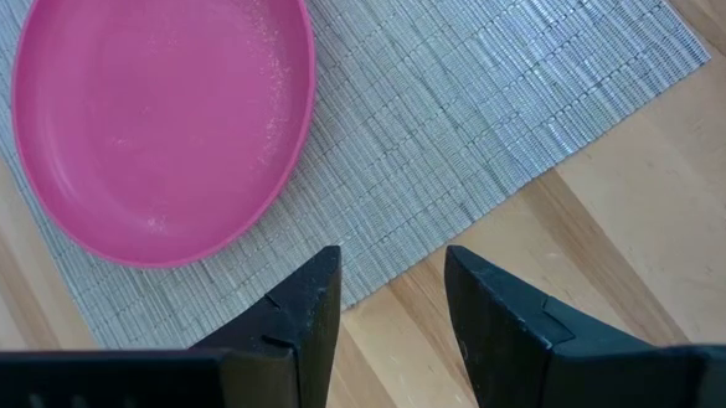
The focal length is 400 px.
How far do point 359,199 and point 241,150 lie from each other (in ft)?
0.24

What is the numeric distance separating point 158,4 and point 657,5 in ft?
0.85

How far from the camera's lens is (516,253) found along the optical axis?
0.624ft

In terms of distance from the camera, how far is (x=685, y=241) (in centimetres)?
17.1

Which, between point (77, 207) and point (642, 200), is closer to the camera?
point (642, 200)

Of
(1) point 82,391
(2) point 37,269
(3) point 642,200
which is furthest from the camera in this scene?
(2) point 37,269

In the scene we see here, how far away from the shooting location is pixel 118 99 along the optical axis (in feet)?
0.80

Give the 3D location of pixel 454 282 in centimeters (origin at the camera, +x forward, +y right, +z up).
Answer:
(10.0, 2.3, -1.9)

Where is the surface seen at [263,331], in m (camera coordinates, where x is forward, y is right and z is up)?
(0.063, -0.015, -0.020)

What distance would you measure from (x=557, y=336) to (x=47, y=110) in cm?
30.2

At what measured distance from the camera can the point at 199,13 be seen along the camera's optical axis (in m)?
0.23

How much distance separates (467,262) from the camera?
3.73 inches

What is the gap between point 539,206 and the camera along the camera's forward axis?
0.613 feet

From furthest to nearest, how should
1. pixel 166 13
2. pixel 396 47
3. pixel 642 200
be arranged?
pixel 166 13, pixel 396 47, pixel 642 200

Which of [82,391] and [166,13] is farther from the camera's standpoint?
[166,13]

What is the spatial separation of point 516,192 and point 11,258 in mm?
332

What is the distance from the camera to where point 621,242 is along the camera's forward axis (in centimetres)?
17.8

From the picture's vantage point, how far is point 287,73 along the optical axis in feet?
0.70

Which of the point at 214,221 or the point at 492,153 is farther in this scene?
the point at 214,221

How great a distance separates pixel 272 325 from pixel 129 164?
0.22m

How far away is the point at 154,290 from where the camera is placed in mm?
246

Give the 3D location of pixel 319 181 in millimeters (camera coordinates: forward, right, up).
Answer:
(215, -23, 12)

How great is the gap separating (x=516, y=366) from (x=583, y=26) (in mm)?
170
